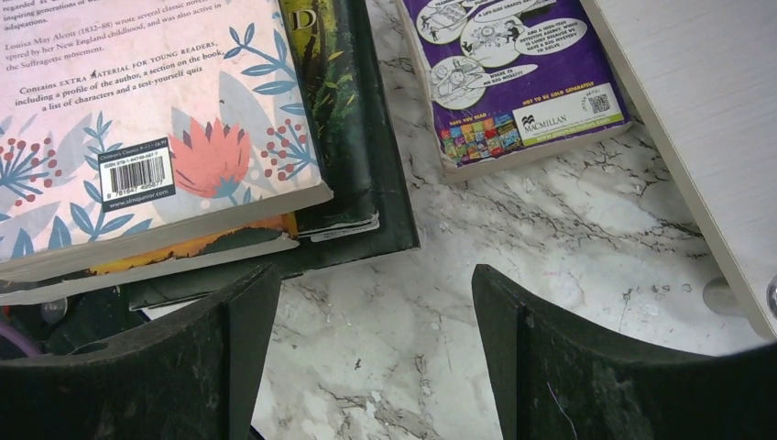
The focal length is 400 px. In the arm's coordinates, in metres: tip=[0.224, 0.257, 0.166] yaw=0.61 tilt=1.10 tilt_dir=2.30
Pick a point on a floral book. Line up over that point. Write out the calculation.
Floral book: at (158, 139)
Where the gripper would land: (428, 289)
Error right in the picture ≈ -0.072 m
Error up in the picture ≈ 0.048 m
Picture right, in the arm's axes = (cos(yaw), sin(yaw)) = (cos(0.61), sin(0.61)) = (0.820, 0.573)
Picture up, in the arm's axes = (-sin(yaw), cos(yaw)) = (-0.573, 0.820)
Move = error right × picture right + error up × picture up = -0.072 × (0.820, 0.573) + 0.048 × (-0.573, 0.820) = (-0.087, -0.002) m
New position = tip + move = (0.224, 0.257) + (-0.087, -0.002) = (0.137, 0.255) m
Length of the move = √((-0.087)² + (-0.002)²) = 0.087 m
Lined up already (within 0.02 m)? 0.087 ≥ 0.02, so no
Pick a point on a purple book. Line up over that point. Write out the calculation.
Purple book: at (524, 96)
Where the gripper would land: (428, 289)
Error right in the picture ≈ 0.076 m
Error up in the picture ≈ 0.130 m
Picture right, in the arm's axes = (cos(yaw), sin(yaw)) = (cos(0.61), sin(0.61)) = (0.820, 0.573)
Picture up, in the arm's axes = (-sin(yaw), cos(yaw)) = (-0.573, 0.820)
Move = error right × picture right + error up × picture up = 0.076 × (0.820, 0.573) + 0.130 × (-0.573, 0.820) = (-0.012, 0.150) m
New position = tip + move = (0.224, 0.257) + (-0.012, 0.150) = (0.212, 0.407) m
Length of the move = √((-0.012)² + 0.150²) = 0.150 m
Lined up already (within 0.02 m)? 0.150 ≥ 0.02, so no
